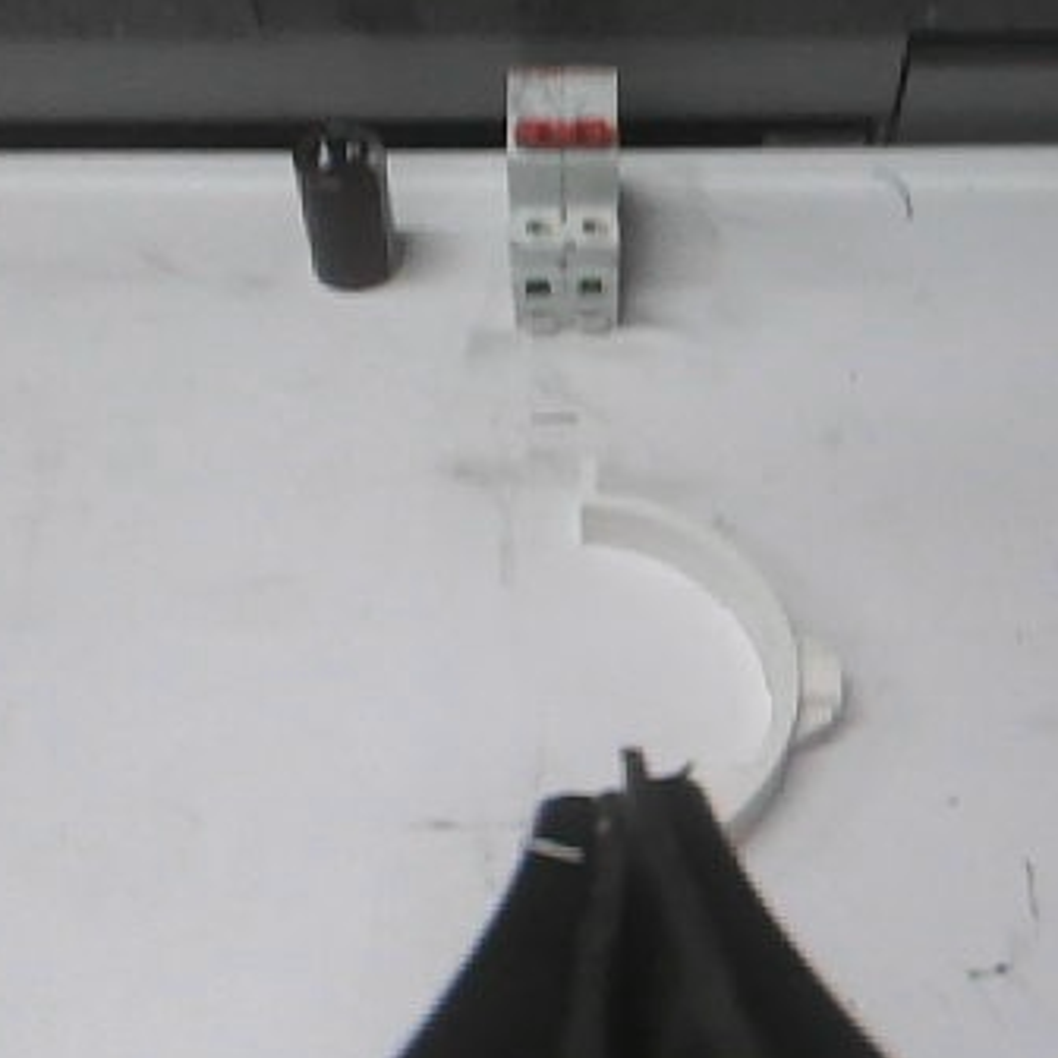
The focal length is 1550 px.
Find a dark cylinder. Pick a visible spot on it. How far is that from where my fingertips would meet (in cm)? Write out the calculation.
Where the fingertips would meet: pixel (641, 909), depth: about 11.7 cm
Dark cylinder: pixel (341, 159), depth: about 50.2 cm
Forward = object depth - fingertip depth = 50.2 - 11.7 = 38.5 cm
Right of the fingertips: about -8.7 cm
Down from the fingertips: about -13.7 cm
Distance = sqrt(forward^2 + right^2 + down^2) = sqrt(38.5^2 + (-8.7)^2 + (-13.7)^2) = 41.8 cm
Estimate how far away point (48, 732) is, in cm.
42.9
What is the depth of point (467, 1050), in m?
0.08
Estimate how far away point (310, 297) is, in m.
0.53
